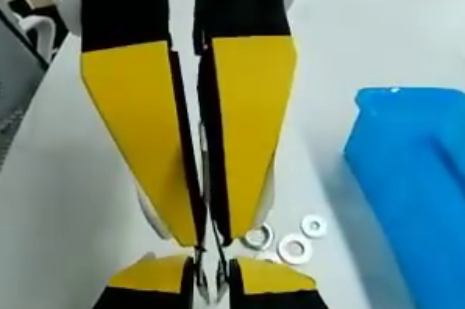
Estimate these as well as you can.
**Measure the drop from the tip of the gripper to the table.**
36 millimetres

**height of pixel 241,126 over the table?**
113 millimetres

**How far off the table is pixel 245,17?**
131 millimetres

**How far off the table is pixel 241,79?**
121 millimetres

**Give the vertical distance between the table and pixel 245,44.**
127 millimetres

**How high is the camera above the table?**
161 millimetres

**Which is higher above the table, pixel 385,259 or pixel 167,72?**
Pixel 167,72

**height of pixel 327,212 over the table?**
0 millimetres

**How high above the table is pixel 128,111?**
116 millimetres

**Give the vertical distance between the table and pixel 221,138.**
111 millimetres

